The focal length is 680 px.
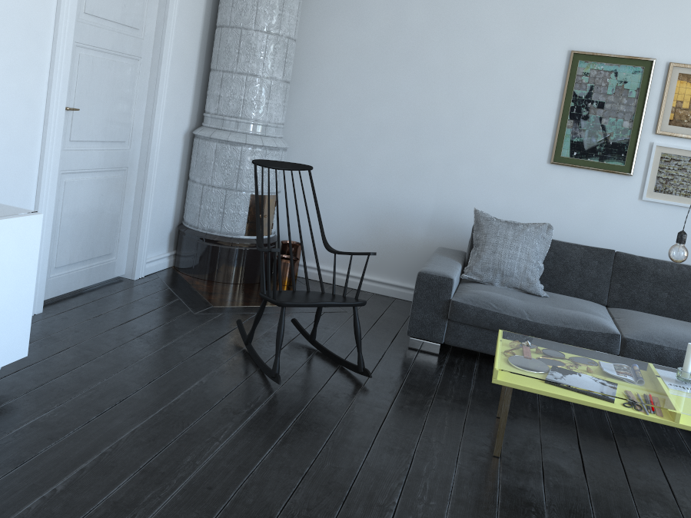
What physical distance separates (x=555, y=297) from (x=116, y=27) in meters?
3.20

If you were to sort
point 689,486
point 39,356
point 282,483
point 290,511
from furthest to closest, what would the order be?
point 39,356, point 689,486, point 282,483, point 290,511

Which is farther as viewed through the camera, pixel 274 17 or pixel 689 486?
pixel 274 17

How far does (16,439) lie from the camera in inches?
97.5

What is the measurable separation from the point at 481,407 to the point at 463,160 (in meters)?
2.15

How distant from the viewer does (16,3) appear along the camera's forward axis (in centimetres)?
307

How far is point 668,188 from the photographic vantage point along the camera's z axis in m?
4.70

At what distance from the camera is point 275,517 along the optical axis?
2.29 metres

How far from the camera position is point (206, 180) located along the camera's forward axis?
190 inches

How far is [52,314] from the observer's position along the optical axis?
3753mm

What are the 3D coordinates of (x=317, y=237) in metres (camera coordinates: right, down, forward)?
(-0.22, -0.17, 5.40)

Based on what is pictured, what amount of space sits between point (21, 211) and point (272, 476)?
746 centimetres

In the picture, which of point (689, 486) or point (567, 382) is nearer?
point (689, 486)

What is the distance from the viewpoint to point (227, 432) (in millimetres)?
2788

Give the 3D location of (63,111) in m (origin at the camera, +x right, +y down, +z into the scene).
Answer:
(-1.50, -0.78, 3.53)

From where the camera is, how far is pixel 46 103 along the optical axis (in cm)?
342

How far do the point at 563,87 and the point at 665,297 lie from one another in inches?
62.2

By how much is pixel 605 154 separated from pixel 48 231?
3669 millimetres

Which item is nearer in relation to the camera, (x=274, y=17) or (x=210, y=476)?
(x=210, y=476)

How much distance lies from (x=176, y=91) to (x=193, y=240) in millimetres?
1081

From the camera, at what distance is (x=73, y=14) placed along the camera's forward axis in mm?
3415

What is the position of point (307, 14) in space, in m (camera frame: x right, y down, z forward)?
(-0.29, -1.90, 5.13)

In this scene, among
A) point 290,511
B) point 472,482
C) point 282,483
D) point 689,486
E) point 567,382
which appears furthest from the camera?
point 567,382
